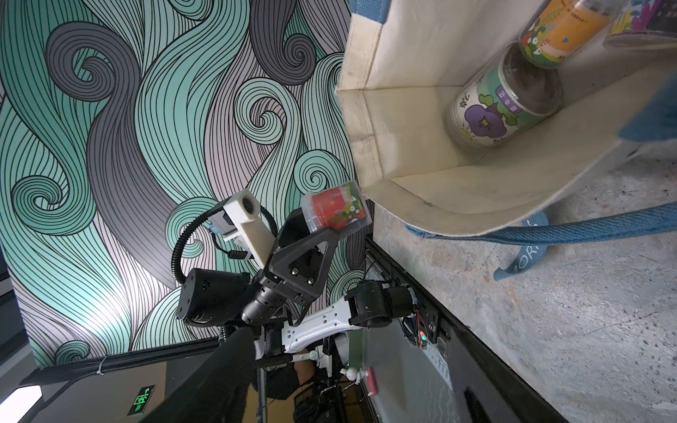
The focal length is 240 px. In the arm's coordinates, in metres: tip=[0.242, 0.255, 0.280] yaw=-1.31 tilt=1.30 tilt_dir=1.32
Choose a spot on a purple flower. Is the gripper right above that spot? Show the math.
Purple flower: pixel (501, 106)
Going straight down, the gripper lands at: (346, 344)
Error right in the image ≈ -0.099 m, ignoring height (the point only appears right of the landing spot because of the viewpoint)
Error up in the image ≈ 0.158 m
Image right, in the arm's axes = (cos(yaw), sin(yaw)) = (cos(-1.31), sin(-1.31)) = (0.258, -0.966)
Image up, in the arm's axes = (-sin(yaw), cos(yaw)) = (0.966, 0.258)
Move = error right * image right + error up * image up = -0.099 * (0.258, -0.966) + 0.158 * (0.966, 0.258) = (0.127, 0.136) m
Goal = tip + move = (0.242, 0.255) + (0.127, 0.136) = (0.369, 0.391) m
Length of the move = sqrt(0.127^2 + 0.136^2) = 0.186 m
Lined up (within 0.02 m)? 0.186 >= 0.02, so no
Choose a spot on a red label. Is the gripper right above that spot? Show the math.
Red label: pixel (335, 208)
Going straight down, the gripper lands at: (346, 344)
Error right in the image ≈ -0.173 m
Error up in the image ≈ 0.055 m
Image right, in the arm's axes = (cos(yaw), sin(yaw)) = (cos(-1.31), sin(-1.31)) = (0.258, -0.966)
Image up, in the arm's axes = (-sin(yaw), cos(yaw)) = (0.966, 0.258)
Move = error right * image right + error up * image up = -0.173 * (0.258, -0.966) + 0.055 * (0.966, 0.258) = (0.008, 0.181) m
Goal = tip + move = (0.242, 0.255) + (0.008, 0.181) = (0.250, 0.436) m
Length of the move = sqrt(0.008^2 + 0.181^2) = 0.181 m
Lined up (within 0.02 m)? 0.181 >= 0.02, so no
